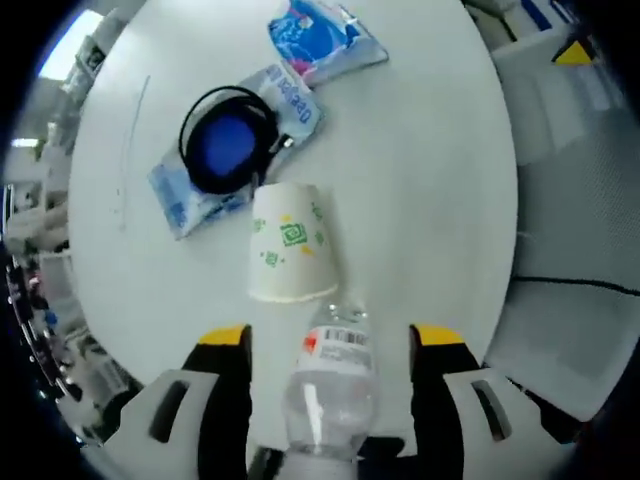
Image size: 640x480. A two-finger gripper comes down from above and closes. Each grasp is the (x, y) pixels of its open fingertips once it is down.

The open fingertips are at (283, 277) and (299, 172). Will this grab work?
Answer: No

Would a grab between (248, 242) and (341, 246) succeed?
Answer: Yes

